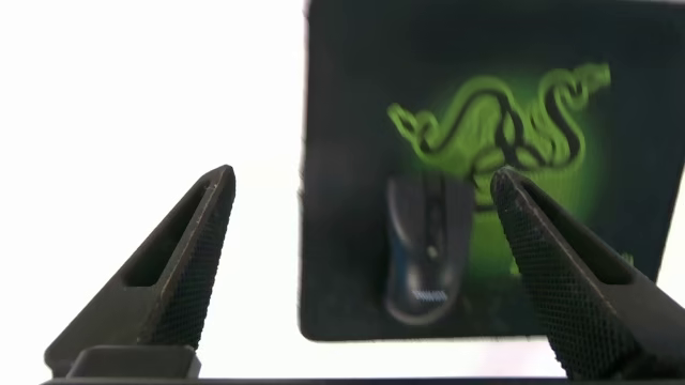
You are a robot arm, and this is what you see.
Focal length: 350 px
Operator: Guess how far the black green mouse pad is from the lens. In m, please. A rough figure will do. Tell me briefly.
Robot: About 0.17 m from the camera.
